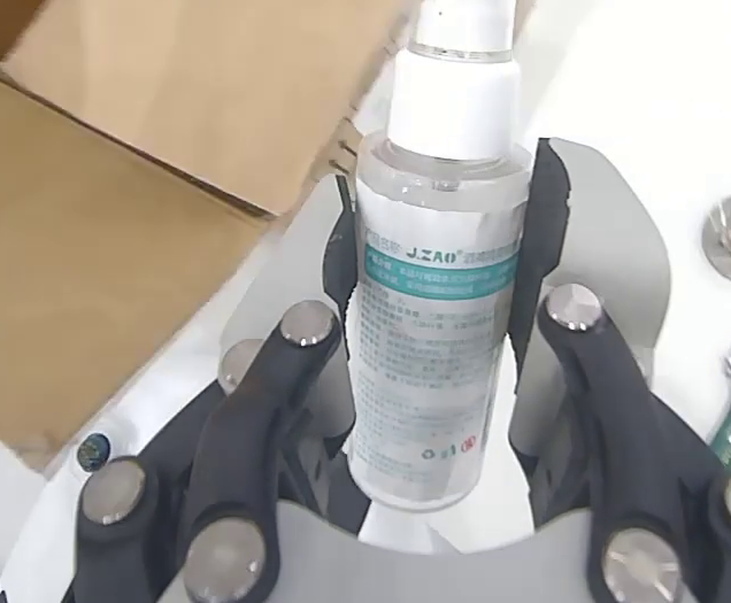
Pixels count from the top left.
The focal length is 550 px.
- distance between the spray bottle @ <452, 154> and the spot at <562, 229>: 3 cm
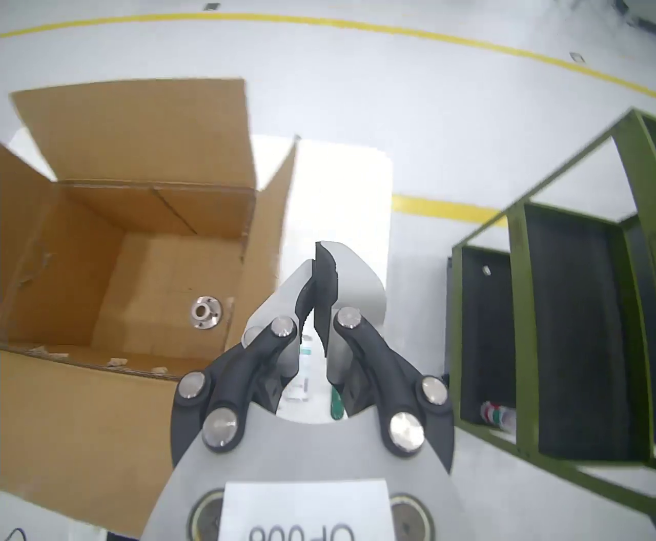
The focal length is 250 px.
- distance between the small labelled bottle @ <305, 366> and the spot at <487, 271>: 91 cm
